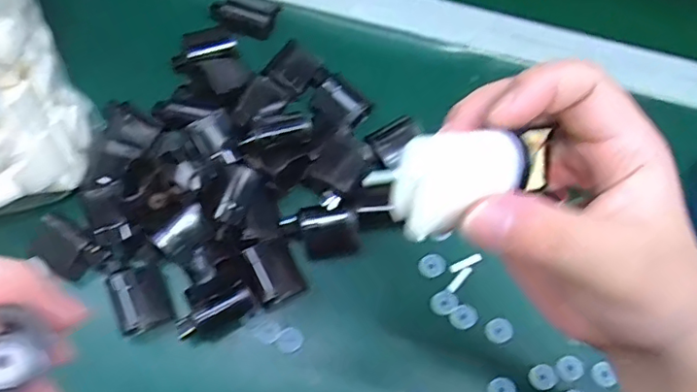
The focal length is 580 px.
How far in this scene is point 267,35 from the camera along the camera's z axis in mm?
519

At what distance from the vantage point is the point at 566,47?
1.756 feet

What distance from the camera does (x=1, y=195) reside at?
1.312ft

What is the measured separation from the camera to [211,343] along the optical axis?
1.387ft

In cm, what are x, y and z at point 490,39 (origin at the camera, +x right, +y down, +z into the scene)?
(13.3, -14.7, 54.4)

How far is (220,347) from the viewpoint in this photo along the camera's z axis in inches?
16.63

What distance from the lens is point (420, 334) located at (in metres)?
0.43

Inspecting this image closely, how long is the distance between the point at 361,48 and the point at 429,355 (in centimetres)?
28.1

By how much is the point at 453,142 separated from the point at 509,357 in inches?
10.67

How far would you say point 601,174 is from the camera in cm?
22.9

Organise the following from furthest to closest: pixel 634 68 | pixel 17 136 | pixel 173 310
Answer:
pixel 634 68
pixel 173 310
pixel 17 136

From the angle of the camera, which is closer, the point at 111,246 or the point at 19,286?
the point at 19,286

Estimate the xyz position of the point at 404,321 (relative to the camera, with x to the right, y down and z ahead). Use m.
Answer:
(0.042, 0.095, 0.437)

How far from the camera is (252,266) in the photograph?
0.42 metres

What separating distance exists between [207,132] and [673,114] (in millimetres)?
407

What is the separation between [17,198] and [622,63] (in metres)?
0.51

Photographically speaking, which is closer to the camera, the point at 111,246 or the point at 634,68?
the point at 111,246

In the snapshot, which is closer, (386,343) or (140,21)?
(386,343)

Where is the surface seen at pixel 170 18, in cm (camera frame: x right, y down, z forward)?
(-16.7, -16.6, 54.1)

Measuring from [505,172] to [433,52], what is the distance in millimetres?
337

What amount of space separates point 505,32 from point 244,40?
0.24m

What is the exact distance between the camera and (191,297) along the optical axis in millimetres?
417

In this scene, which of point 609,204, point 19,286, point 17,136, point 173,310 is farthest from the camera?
point 173,310
